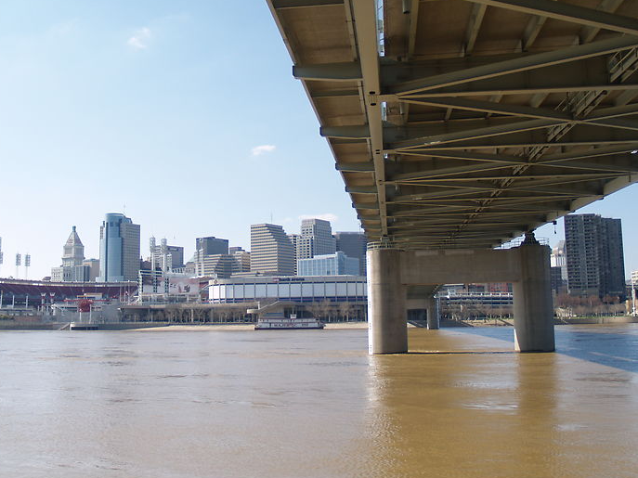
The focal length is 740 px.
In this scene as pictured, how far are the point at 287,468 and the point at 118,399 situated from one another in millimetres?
14639

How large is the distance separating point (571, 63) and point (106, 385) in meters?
24.0

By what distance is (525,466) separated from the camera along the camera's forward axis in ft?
45.3

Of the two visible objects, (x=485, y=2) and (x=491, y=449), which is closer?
(x=485, y=2)

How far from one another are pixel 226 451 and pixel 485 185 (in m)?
19.8

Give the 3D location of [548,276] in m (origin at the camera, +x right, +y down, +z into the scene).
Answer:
(14.15, 2.28, 46.29)

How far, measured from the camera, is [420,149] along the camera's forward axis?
22742 mm

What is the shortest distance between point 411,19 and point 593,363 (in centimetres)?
3082

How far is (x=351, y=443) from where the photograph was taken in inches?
654

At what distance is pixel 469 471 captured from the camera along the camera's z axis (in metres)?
13.5

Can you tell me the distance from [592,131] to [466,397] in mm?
9609

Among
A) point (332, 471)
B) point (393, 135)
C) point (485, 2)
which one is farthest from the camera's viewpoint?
point (393, 135)

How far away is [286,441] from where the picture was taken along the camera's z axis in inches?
669

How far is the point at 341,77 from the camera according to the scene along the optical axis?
1629 cm

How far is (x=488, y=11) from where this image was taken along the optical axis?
48.6 ft

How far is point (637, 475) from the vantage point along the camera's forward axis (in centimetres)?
1302

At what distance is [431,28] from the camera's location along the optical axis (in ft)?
51.4

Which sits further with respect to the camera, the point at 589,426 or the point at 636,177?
the point at 636,177

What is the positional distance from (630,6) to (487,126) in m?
8.21

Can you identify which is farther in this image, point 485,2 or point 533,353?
point 533,353

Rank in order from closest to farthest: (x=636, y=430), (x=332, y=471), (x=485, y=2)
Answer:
(x=485, y=2) → (x=332, y=471) → (x=636, y=430)

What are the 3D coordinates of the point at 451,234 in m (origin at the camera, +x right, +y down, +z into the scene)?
(9.20, -0.34, 51.64)

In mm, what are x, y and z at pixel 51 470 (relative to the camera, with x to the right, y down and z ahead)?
(-5272, 4556, 14420)
